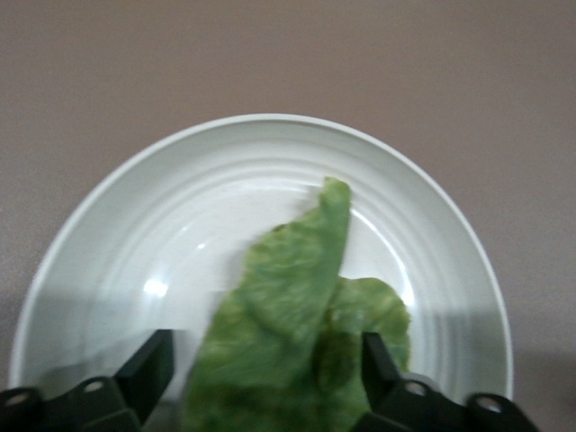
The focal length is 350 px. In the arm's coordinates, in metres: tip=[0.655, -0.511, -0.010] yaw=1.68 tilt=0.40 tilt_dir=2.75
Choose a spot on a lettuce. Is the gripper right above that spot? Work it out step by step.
Lettuce: pixel (301, 337)
Spot straight below the gripper: (268, 351)
Gap right in the image ≈ 0.011 m
Gap up in the image ≈ 0.008 m
Image right, in the arm's axes = (cos(yaw), sin(yaw)) = (cos(1.68), sin(1.68)) = (-0.109, 0.994)
Image up, in the arm's axes = (-sin(yaw), cos(yaw)) = (-0.994, -0.109)
Move = gap right × image right + gap up × image up = 0.011 × (-0.109, 0.994) + 0.008 × (-0.994, -0.109) = (-0.009, 0.010) m
New position = tip + move = (0.655, -0.511) + (-0.009, 0.010) = (0.646, -0.501) m
Distance to move = √((-0.009)² + 0.010²) = 0.013 m
Lined up (within 0.02 m)? 0.013 < 0.02, so yes
